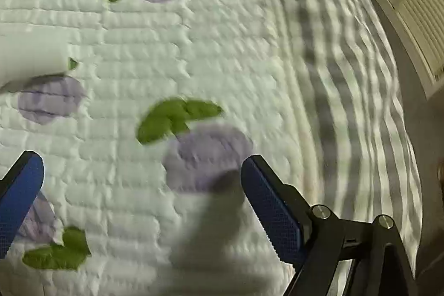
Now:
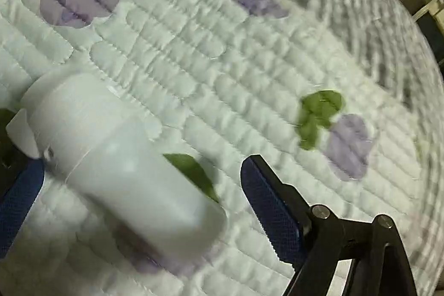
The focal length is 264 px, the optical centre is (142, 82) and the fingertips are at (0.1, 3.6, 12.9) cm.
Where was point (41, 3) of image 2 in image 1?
out of view
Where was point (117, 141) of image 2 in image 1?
out of view
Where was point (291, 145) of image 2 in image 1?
[104, 5]
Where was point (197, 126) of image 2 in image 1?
[38, 29]
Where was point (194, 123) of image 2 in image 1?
[36, 28]
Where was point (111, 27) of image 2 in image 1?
out of view
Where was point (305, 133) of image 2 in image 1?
out of view
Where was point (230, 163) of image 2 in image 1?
[66, 35]
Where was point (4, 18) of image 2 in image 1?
out of view
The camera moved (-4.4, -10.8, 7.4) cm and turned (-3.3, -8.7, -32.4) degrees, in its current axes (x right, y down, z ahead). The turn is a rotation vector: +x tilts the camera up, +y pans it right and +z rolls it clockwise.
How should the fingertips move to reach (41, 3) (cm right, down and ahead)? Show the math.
Same point in image 1: out of view, so can't triangulate
Depth ≈ 14.4 cm
Right of the camera ≈ -6.0 cm
Down from the camera ≈ -4.7 cm
From the fingertips = (right, down, depth) - fingertips = (-6.0, -4.7, 14.4) - (0.1, 3.6, 12.9) = (-6.1, -8.3, 1.5) cm
Is that point where the fingertips would close? no
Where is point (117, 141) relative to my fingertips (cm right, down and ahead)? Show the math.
Same point in image 1: out of view, so can't triangulate
Depth ≈ 9.7 cm
Right of the camera = (x - centre x) * depth / focal length = (117 - 142) * 9.7 / 264 = -0.9 cm
Down from the camera = (y - centre y) * depth / focal length = (141 - 82) * 9.7 / 264 = 2.2 cm
From the fingertips = (right, down, depth) - fingertips = (-0.9, 2.2, 9.7) - (0.1, 3.6, 12.9) = (-1.0, -1.4, -3.2) cm
Is that point where the fingertips would close? no
